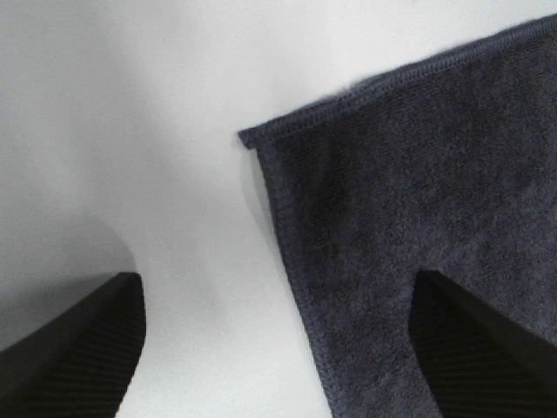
**By how much, and which way, is the dark charcoal towel near <414, 170> off to the side of the gripper in centimeters?**
5.4 centimetres right

**How far in front of the tool tip does the dark charcoal towel near <414, 170> sit along the tool axis, ignoring sideways offset in centimeters?**
5.5 centimetres

**In the image seen by the wrist camera, must the arm shift upward or downward to aim at the dark charcoal towel near <414, 170>?**
up

